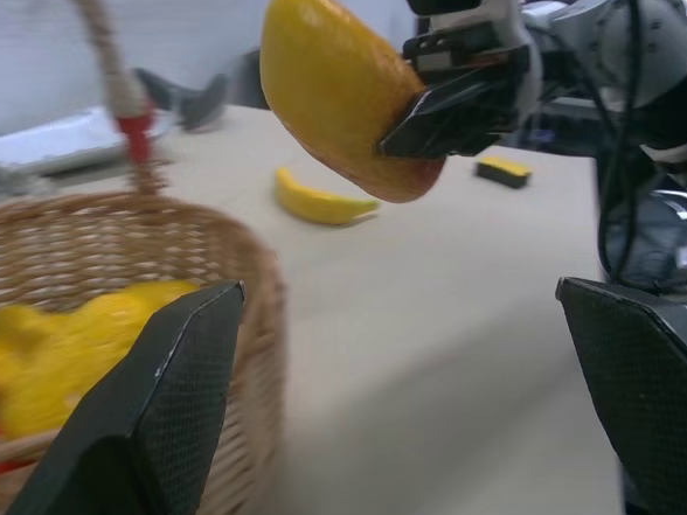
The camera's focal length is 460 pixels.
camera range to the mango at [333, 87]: 18cm
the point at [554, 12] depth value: 26cm
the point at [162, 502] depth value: 6cm
